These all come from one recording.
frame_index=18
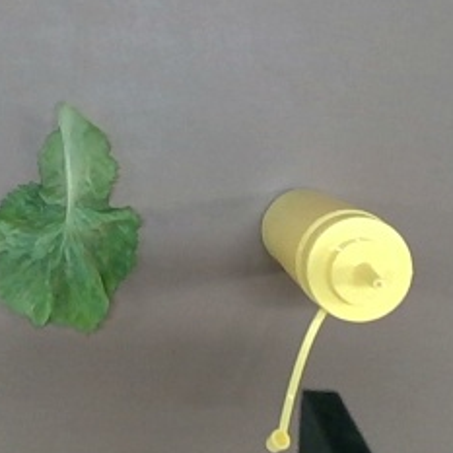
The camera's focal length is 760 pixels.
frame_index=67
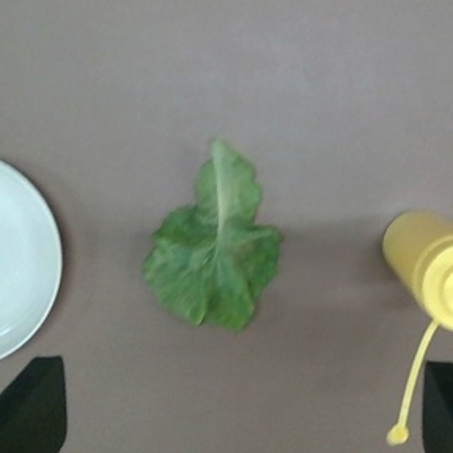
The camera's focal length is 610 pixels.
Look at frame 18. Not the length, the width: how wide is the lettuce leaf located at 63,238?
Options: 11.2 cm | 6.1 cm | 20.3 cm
11.2 cm
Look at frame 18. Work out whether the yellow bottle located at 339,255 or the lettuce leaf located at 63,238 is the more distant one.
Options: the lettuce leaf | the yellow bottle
the lettuce leaf
